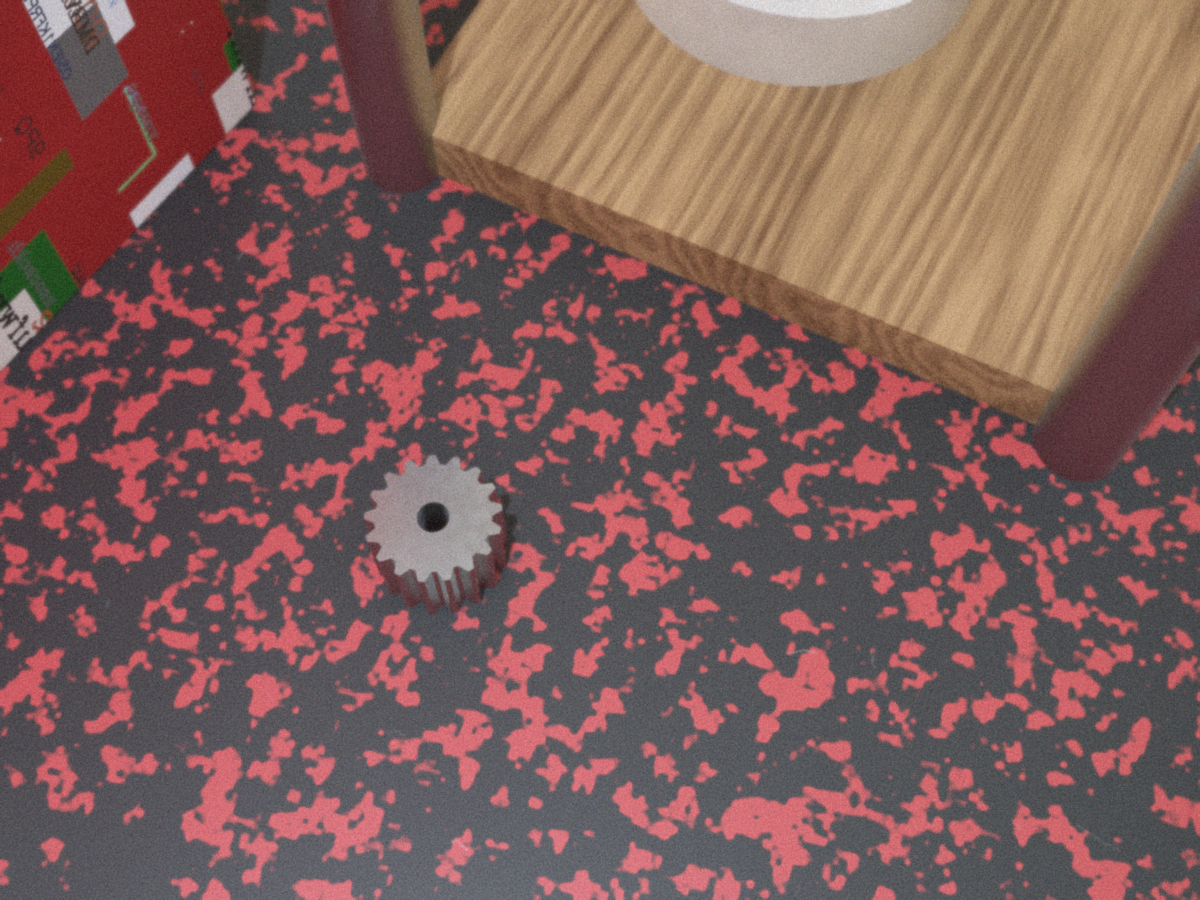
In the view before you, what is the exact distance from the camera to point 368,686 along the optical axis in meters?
0.310

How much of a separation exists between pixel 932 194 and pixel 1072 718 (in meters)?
0.126

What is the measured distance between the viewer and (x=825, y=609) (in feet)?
1.042

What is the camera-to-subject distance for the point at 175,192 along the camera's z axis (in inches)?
14.47

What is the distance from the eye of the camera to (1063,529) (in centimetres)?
32.6

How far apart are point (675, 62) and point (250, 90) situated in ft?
0.359

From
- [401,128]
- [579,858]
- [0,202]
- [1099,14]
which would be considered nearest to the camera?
[579,858]

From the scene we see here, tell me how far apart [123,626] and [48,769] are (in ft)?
0.109

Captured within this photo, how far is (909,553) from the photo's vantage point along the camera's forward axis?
1.061 feet

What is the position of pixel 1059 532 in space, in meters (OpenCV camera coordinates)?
(0.103, 0.019, 0.325)

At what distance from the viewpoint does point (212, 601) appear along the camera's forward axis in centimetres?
31.9

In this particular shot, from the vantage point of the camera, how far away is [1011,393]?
331mm

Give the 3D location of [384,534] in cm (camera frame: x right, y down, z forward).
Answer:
(-4.5, 1.8, 30.4)

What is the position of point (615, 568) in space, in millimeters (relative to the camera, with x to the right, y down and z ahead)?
(3, 26, 322)

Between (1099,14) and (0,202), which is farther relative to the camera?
(1099,14)

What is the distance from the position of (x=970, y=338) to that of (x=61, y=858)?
0.224 m

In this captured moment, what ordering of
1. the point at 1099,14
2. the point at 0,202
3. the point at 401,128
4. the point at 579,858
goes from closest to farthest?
the point at 579,858, the point at 0,202, the point at 401,128, the point at 1099,14

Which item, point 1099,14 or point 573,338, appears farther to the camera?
point 1099,14

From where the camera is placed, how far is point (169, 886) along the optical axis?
11.50 inches

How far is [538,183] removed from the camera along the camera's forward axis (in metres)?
0.351

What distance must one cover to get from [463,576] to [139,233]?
0.429 ft

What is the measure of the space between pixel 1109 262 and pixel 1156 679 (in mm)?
97
